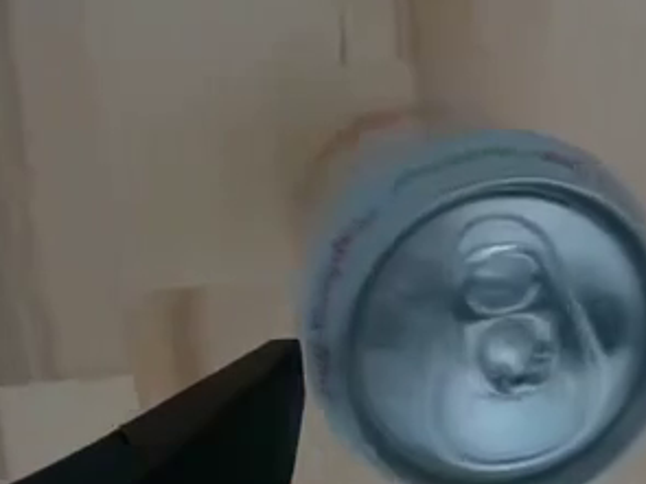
depth separation the spot at [428, 401] to the spot at [163, 16]: 10 cm
the spot at [1, 40] depth: 21 cm
the spot at [620, 16] distance from viewpoint: 21 cm
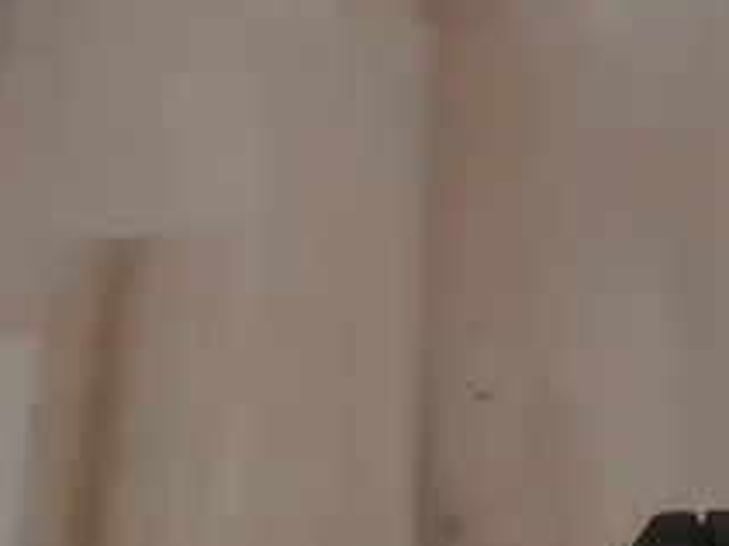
the spot at [115, 305] depth: 30 cm
the spot at [250, 295] distance from viewpoint: 30 cm
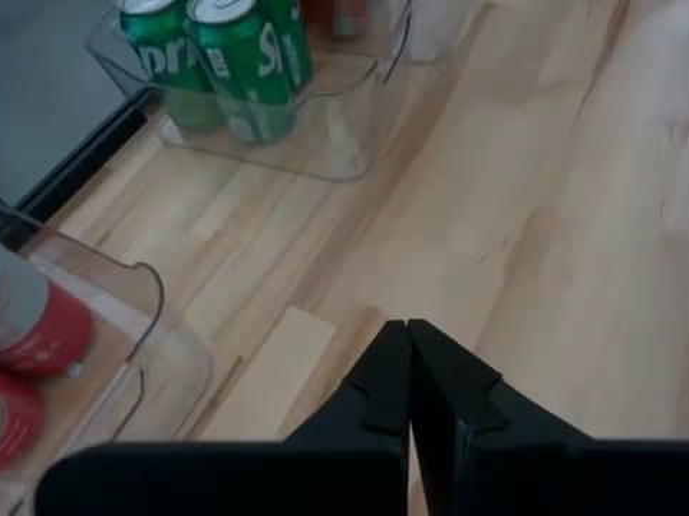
the spot at [250, 394] depth: 32 cm
the spot at [488, 394] distance from viewpoint: 7 cm
